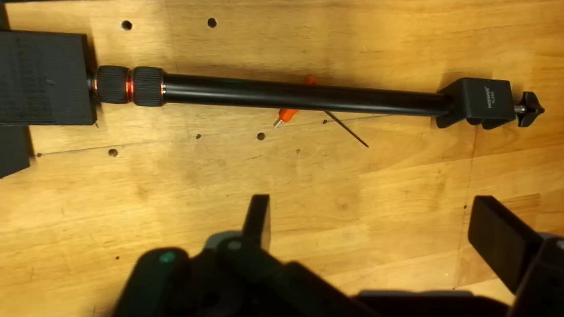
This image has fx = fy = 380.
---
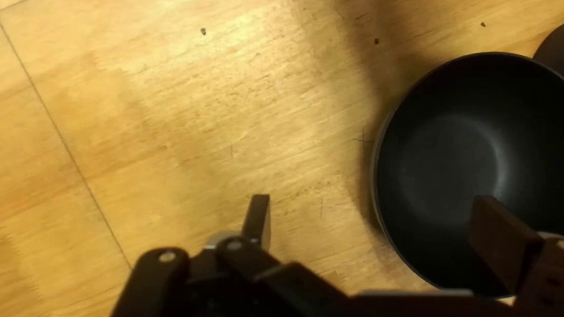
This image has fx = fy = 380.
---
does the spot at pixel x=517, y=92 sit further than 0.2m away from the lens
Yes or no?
yes
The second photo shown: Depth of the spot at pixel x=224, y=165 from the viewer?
0.319m
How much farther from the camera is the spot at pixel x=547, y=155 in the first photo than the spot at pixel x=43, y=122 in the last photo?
0.218m
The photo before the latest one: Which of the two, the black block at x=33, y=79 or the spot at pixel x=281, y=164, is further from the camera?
the spot at pixel x=281, y=164
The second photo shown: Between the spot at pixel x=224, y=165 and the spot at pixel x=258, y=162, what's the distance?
0.028m
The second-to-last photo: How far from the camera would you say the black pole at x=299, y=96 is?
0.387m
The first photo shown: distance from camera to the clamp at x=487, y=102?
0.428m
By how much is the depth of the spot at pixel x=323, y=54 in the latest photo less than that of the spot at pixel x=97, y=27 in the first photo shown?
0.054m
